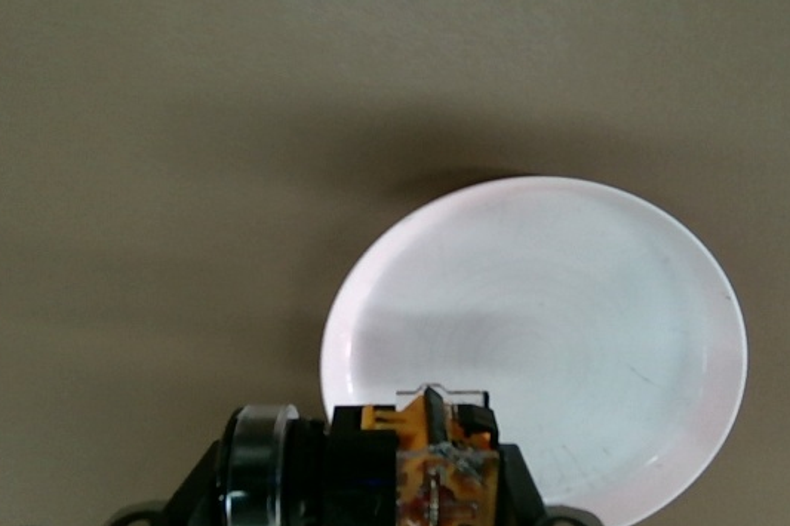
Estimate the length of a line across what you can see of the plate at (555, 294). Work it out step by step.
Real size ≈ 17.6 cm
Edges: (365, 255), (736, 411)
Size in the image = √((736 - 365)² + (411 - 255)²) = 402 px
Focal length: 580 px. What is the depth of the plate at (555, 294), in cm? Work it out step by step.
Depth = focal length × real size / size in the image = 580 × 17.6 / 402 = 25.4 cm
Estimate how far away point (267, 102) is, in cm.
24.2
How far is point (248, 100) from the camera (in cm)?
24.2
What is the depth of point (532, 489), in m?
0.13
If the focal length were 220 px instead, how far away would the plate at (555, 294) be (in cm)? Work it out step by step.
Depth = focal length × real size / size in the image = 220 × 17.6 / 402 = 9.6 cm
